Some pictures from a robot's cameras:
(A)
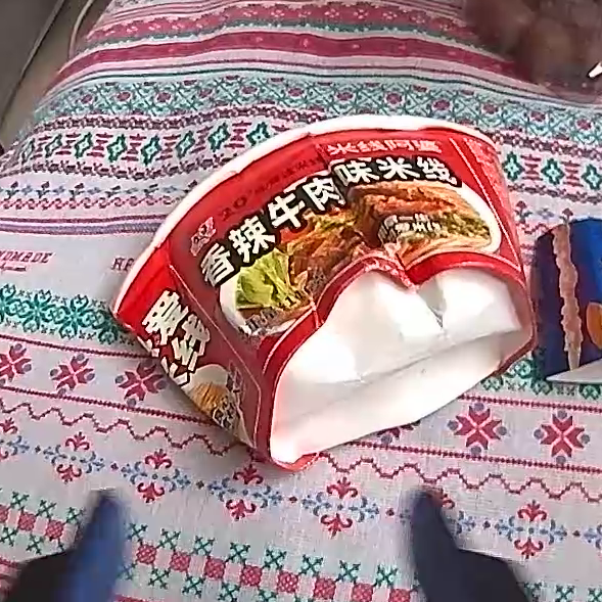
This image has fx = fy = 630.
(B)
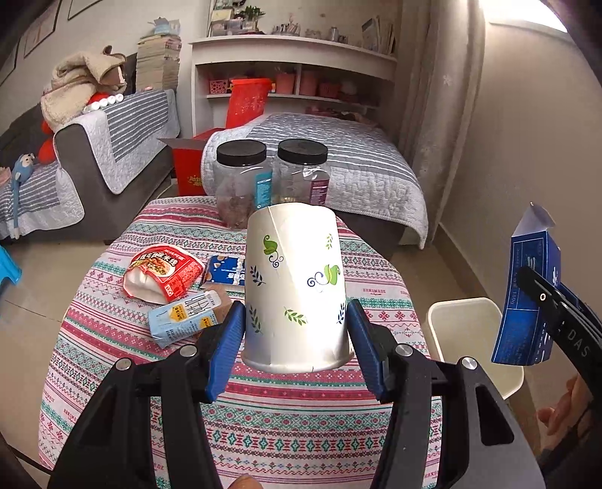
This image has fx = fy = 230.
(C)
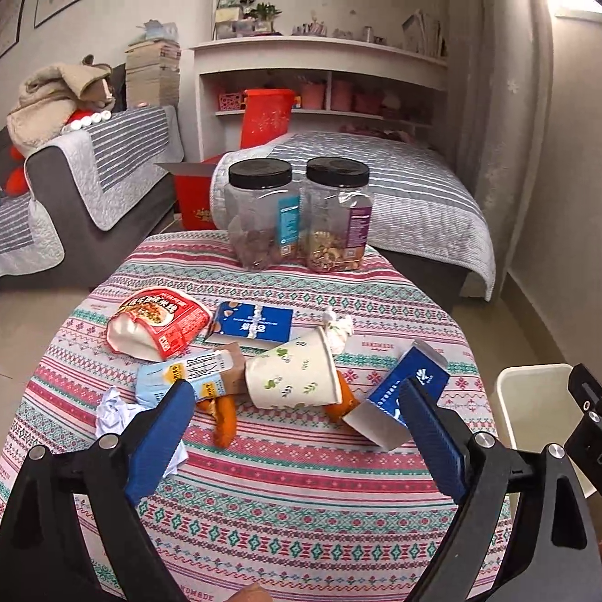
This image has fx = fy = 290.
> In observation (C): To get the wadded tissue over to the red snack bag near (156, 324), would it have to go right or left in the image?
left
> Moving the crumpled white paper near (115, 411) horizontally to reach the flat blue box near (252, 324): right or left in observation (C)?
right
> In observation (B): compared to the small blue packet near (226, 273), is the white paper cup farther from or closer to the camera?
closer
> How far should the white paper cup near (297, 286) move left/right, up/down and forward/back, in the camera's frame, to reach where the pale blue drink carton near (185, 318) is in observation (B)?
left: 5.6 inches / down: 2.9 inches / forward: 6.4 inches
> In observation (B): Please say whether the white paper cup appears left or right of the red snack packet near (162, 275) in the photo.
right
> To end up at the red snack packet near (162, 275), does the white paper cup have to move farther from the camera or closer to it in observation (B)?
farther
